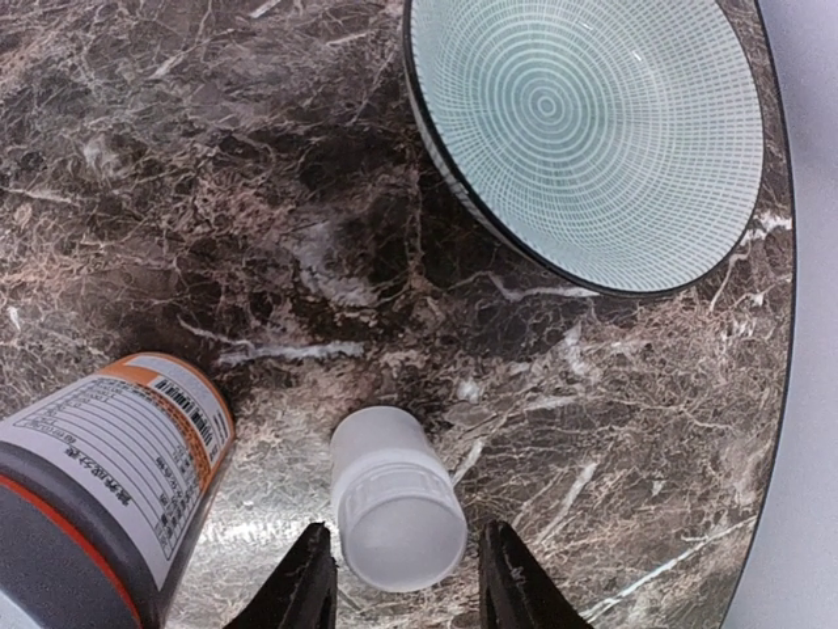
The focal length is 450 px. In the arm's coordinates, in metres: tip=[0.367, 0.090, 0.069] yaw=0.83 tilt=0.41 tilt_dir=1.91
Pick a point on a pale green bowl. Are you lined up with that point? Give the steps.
Pale green bowl: at (592, 125)
Where the gripper would land: (408, 543)
Error right in the picture ≈ 0.069 m
Error up in the picture ≈ 0.110 m
Picture right, in the arm's axes = (cos(yaw), sin(yaw)) = (cos(0.83), sin(0.83)) = (0.675, 0.738)
Picture up, in the arm's axes = (-sin(yaw), cos(yaw)) = (-0.738, 0.675)
Move = error right * picture right + error up * picture up = 0.069 * (0.675, 0.738) + 0.110 * (-0.738, 0.675) = (-0.035, 0.125) m
Target = tip + move = (0.367, 0.090) + (-0.035, 0.125) = (0.332, 0.215) m
Length of the move = sqrt((-0.035)^2 + 0.125^2) = 0.130 m
Lined up (within 0.02 m)? 0.130 >= 0.02, so no
